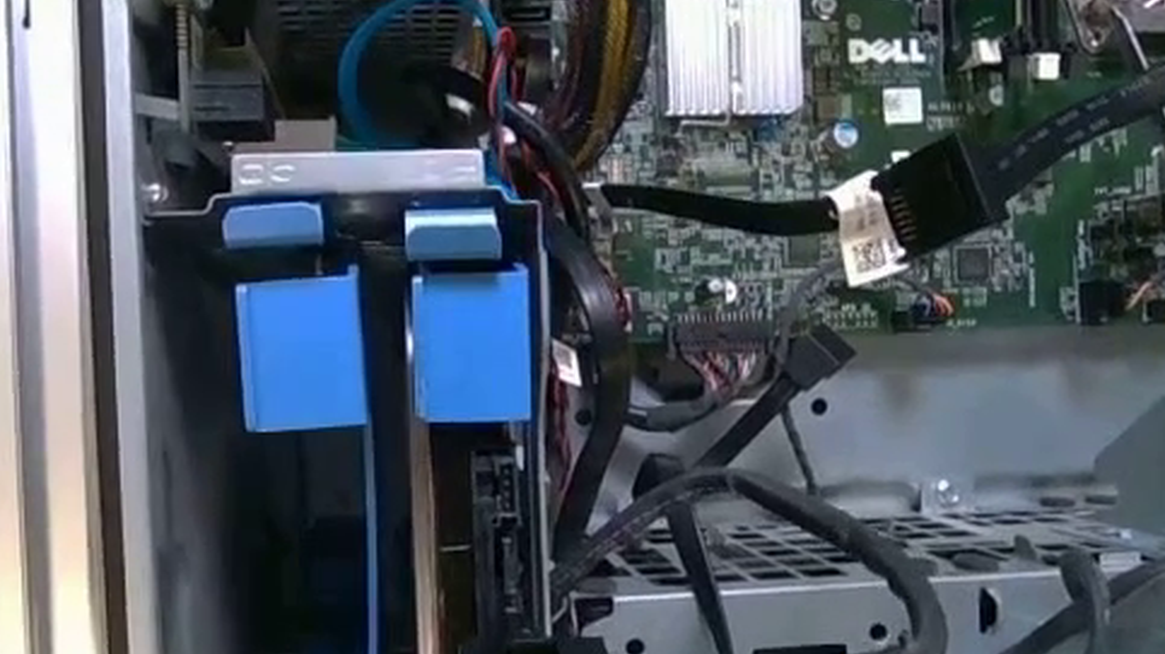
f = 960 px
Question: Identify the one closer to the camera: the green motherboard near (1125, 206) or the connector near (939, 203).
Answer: The connector

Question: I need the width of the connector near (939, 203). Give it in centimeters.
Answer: 1.5 centimetres

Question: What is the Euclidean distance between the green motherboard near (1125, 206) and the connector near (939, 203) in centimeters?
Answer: 24.2 centimetres

